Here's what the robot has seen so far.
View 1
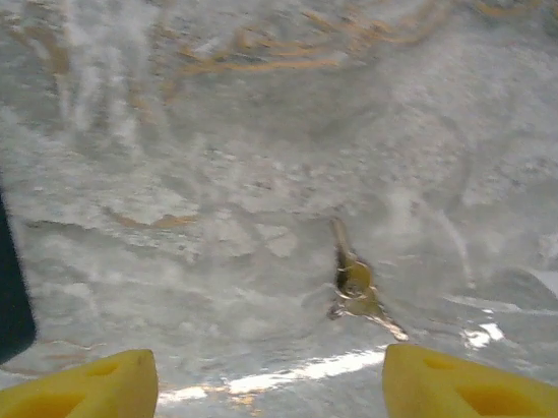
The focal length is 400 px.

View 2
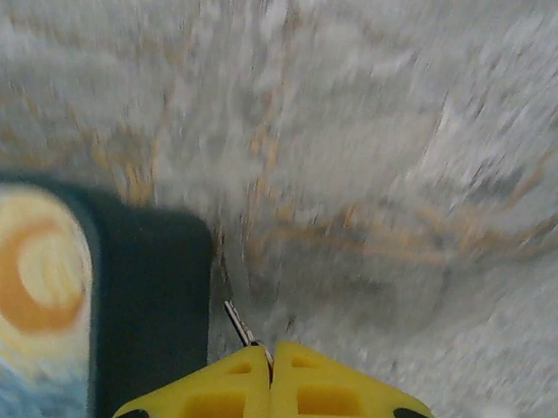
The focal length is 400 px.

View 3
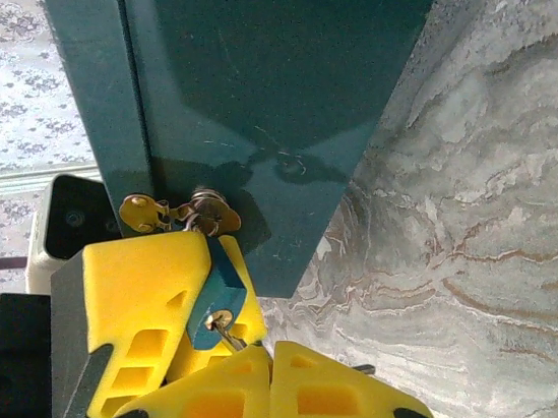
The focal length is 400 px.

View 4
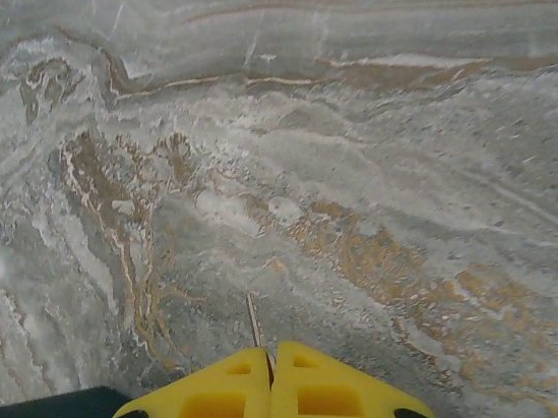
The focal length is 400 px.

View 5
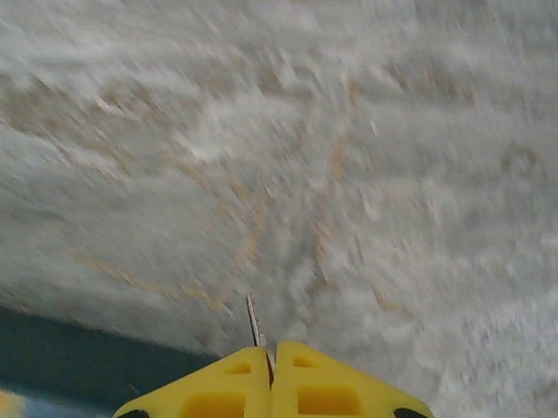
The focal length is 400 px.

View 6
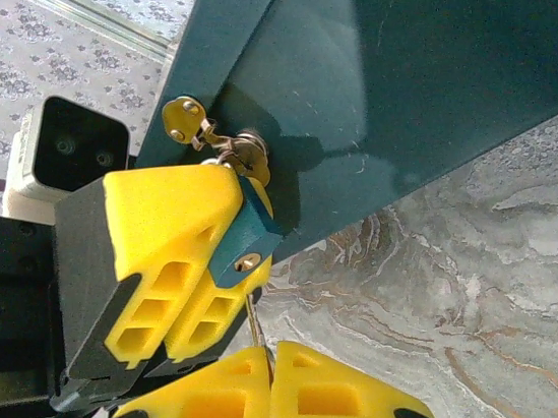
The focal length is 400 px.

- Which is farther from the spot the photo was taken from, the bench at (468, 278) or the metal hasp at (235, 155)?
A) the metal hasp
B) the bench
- B
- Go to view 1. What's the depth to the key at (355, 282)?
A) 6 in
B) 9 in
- A
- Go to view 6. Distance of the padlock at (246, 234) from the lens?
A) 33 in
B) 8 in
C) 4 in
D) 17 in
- C
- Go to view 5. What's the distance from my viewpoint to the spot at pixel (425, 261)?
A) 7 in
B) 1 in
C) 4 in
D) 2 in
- A
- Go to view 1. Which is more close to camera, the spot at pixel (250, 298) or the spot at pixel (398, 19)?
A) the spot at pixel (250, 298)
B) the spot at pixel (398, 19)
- B
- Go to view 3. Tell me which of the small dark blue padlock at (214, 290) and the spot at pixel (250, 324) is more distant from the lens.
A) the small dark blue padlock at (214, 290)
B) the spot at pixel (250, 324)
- B
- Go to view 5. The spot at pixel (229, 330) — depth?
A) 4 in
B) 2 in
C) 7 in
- C
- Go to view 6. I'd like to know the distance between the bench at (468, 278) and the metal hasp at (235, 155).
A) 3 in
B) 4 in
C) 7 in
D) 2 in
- B
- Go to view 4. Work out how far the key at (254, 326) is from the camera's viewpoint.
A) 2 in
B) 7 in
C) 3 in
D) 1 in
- B
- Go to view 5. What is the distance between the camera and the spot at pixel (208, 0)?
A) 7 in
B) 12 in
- A
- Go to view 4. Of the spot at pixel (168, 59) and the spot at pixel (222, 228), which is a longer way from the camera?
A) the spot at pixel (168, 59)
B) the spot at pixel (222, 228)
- A
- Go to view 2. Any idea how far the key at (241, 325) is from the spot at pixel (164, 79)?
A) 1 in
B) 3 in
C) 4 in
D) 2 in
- C
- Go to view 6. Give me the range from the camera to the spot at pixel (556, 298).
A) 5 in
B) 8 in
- A
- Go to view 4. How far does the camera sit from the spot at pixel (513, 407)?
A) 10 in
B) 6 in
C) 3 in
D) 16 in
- B
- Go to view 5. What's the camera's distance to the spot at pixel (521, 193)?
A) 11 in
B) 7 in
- B
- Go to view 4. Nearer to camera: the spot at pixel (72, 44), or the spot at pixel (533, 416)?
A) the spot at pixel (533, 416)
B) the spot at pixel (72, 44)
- A
